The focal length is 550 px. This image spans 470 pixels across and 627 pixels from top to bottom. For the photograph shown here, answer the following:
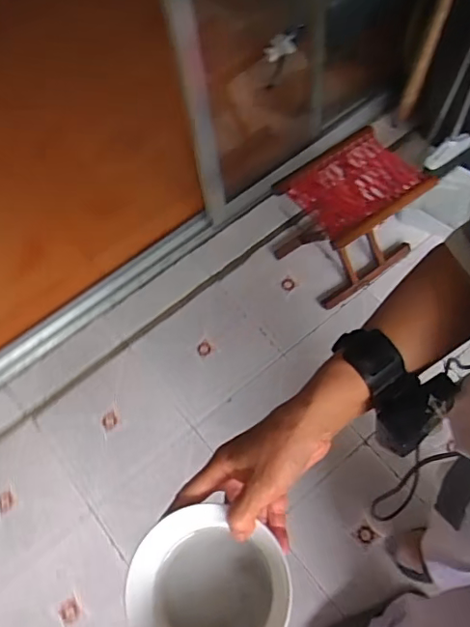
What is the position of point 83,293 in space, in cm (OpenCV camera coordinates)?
(-41.7, -5.6, 153.4)

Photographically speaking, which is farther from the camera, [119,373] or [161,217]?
[161,217]

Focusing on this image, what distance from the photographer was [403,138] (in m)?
1.75

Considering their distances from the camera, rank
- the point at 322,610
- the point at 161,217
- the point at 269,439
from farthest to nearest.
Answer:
the point at 161,217
the point at 322,610
the point at 269,439

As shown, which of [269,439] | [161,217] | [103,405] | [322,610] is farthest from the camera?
[161,217]

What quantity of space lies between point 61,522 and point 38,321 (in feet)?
1.72

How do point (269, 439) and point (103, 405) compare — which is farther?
point (103, 405)

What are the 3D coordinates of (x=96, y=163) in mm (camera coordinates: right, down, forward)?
(-424, -460, 1707)

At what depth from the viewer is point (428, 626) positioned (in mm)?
767

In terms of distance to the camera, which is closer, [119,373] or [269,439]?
[269,439]

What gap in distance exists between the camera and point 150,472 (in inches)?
51.98

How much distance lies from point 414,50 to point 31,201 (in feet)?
3.88

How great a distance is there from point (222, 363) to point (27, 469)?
538mm

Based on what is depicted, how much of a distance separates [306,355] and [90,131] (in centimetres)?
99.4

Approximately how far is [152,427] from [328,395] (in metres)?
1.03

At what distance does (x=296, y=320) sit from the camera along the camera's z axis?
1.49m

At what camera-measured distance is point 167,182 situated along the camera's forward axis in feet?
5.33

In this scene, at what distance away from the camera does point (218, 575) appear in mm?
430

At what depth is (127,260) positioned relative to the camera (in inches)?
61.65

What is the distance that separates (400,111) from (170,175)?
0.74 m

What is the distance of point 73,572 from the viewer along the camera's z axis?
1.25m

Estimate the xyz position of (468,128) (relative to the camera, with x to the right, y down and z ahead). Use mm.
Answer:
(629, -497, 1458)

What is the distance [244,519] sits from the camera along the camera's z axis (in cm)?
39.6
